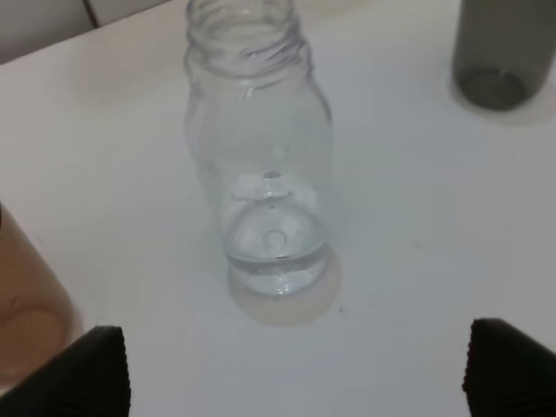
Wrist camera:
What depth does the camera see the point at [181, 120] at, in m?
Close to 0.399 meters.
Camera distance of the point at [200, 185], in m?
The camera is 0.357 meters from the point at [200, 185].
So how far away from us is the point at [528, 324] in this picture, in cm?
Roughly 28.0 centimeters.
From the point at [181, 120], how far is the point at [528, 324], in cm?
Somewhere around 27.0 centimeters.
